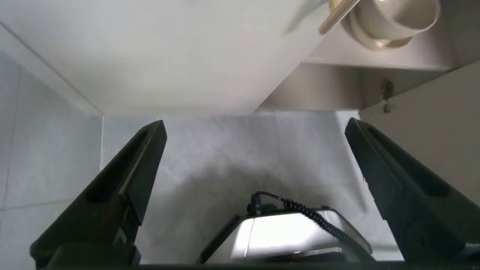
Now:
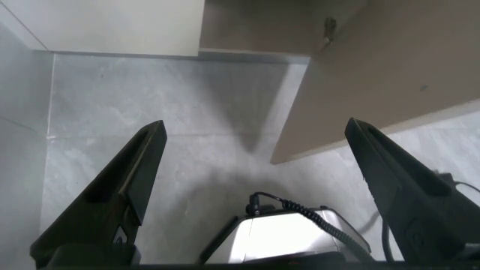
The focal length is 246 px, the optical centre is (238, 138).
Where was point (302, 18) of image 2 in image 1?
[352, 71]
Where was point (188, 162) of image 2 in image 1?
hidden
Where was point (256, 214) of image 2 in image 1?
on the gripper
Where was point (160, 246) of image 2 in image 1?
out of view
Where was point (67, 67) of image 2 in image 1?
[115, 128]
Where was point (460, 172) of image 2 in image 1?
out of view
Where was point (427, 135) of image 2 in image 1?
hidden
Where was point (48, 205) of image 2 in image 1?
out of view
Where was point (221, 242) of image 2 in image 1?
on the gripper
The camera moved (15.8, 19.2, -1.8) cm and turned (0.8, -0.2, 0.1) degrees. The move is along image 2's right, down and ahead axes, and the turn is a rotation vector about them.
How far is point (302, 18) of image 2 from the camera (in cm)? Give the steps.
Same point in image 1: (352, 71)
Lens distortion: small
Without the rotation = (352, 71) rotated by (-0.8, 0.2, -0.1) degrees = (353, 74)
Parallax in y = 74 − 18 = 56 px
Pixels from centre = 74 − 138 = -64 px
Depth = (focal length × move down − pixels from centre × move ahead) / parallax = (246 × 19.2 − (-64) × (-1.8)) / 56 = (4723.2 − 115.2) / 56 = 4608 / 56 = 82.3 cm
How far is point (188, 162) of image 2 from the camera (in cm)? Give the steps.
Same point in image 1: hidden, so can't triangulate
Depth by eye ≈ 76.4 cm
